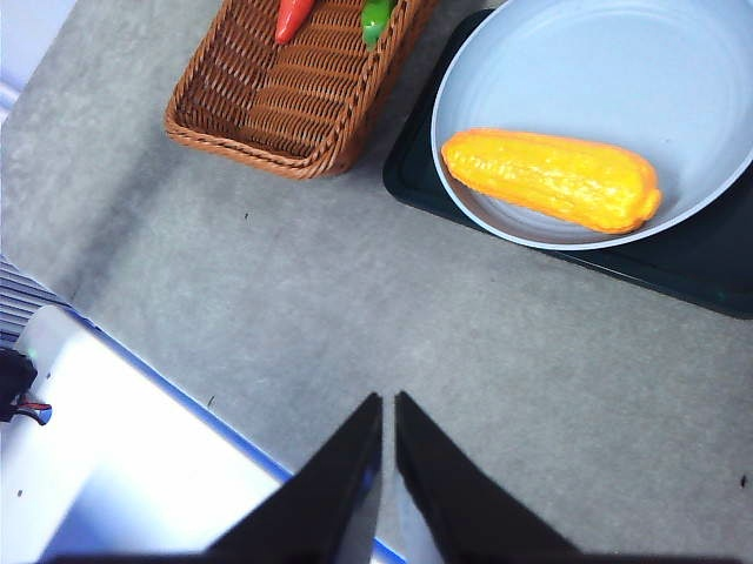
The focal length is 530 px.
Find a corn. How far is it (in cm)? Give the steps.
Location: (552, 179)
Edges: (450, 139), (659, 205)
Apparent size = sqrt((659 - 450)^2 + (205 - 139)^2) = 219 px
Actual size ≈ 13.2 cm
Depth = focal length * actual size / apparent size = 530 * 13.2 / 219 = 31.9 cm
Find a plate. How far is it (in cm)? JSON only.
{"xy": [612, 71], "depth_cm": 34.8}
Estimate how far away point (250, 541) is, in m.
0.067
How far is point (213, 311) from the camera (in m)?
0.440
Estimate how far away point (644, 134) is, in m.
0.326
